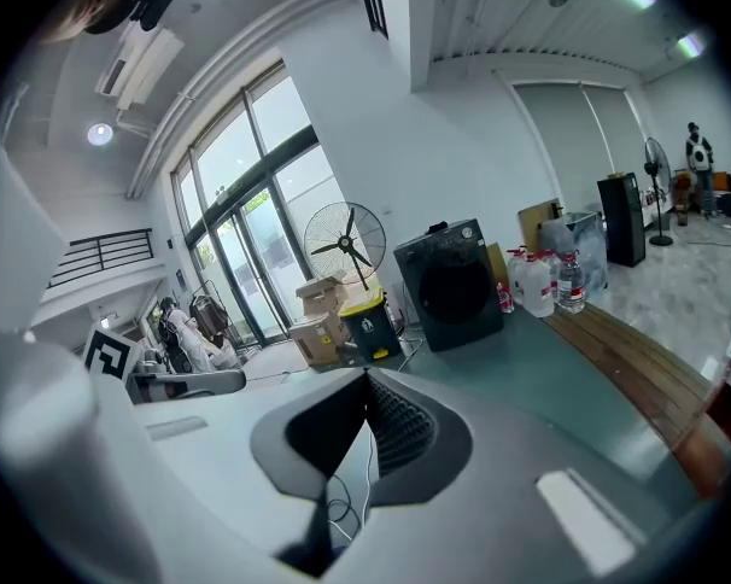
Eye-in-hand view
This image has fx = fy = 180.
distance from camera to the point at (491, 336)?
1) 1.2 metres
2) 0.6 metres
-> 1
In this image, is the point at (247, 159) over 0.91 metres away from the camera?
1) Yes
2) No
-> 1
Order the point at (439, 192) and the point at (284, 252) by distance to the camera: which is closest?
1) the point at (284, 252)
2) the point at (439, 192)
-> 2
What distance is the point at (380, 231) from the camera at?
1) 1.7 metres
2) 0.5 metres
3) 0.9 metres
-> 1
